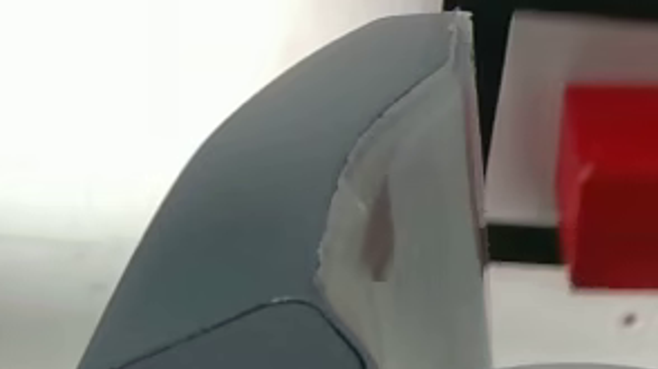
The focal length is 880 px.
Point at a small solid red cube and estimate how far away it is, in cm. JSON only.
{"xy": [652, 171], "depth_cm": 20.9}
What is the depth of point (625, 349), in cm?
29.9
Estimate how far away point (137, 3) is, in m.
0.222
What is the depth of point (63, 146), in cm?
24.7
